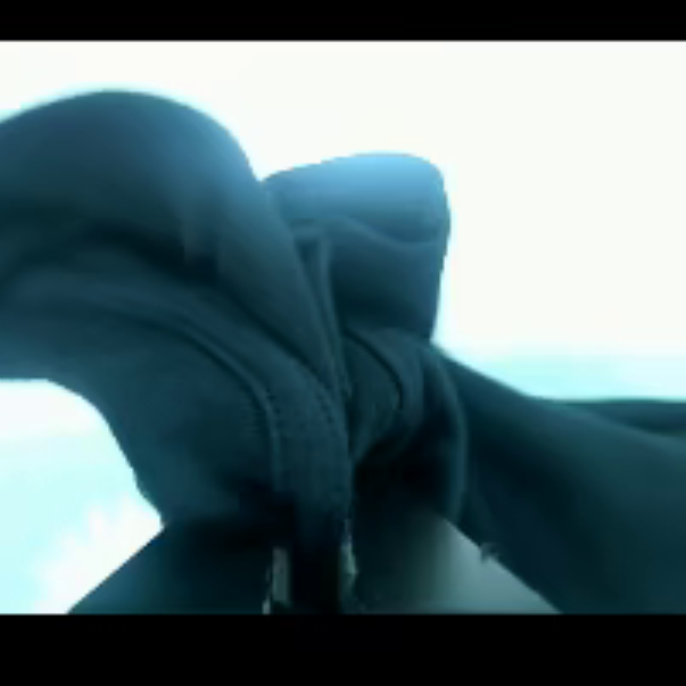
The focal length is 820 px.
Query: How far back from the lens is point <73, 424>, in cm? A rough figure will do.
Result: 48
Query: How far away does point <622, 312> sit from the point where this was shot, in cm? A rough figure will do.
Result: 60
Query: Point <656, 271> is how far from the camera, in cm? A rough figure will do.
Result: 62
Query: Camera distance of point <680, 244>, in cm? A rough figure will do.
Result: 62
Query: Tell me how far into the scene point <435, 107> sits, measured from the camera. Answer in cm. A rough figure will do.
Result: 63
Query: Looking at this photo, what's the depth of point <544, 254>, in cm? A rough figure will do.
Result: 61
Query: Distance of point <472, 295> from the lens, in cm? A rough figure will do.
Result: 59
